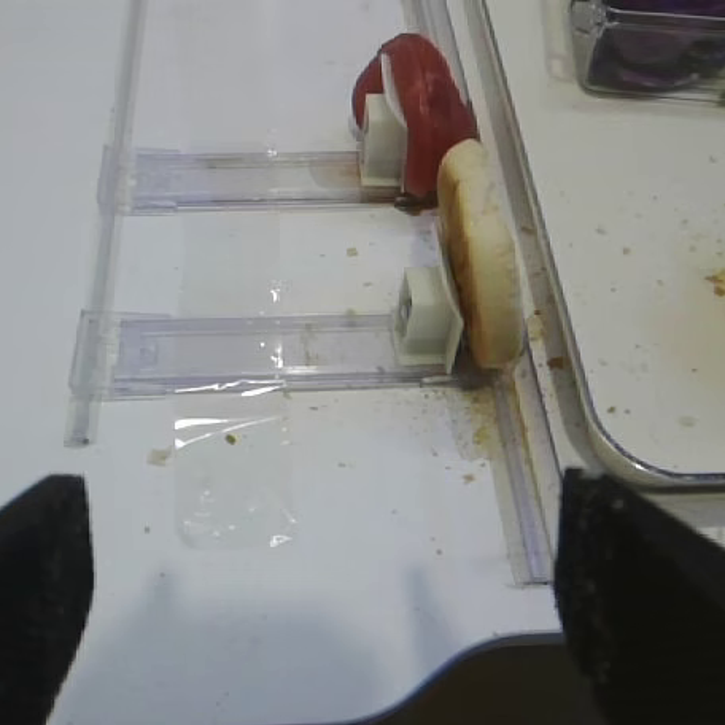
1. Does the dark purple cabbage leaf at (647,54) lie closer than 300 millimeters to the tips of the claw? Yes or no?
No.
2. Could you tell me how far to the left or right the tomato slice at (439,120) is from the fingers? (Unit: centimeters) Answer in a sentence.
The arm's lateral step to align the jaws with the tomato slice at (439,120) is 5.3 centimeters to the right.
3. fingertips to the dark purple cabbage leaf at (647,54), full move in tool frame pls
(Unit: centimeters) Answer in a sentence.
Using the gripper's own axes, the move from the fingertips to the dark purple cabbage leaf at (647,54) is 17.5 centimeters to the right, 6.1 centimeters up and 33.6 centimeters forward.
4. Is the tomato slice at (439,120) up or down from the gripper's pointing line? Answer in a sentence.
To aim directly at the tomato slice at (439,120), the end effector must shift, in its own frame, up.
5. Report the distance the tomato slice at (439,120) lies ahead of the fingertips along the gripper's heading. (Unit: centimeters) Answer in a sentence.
Moving straight along its axis, the tool tip reaches the level of the tomato slice at (439,120) after 24.4 centimeters.
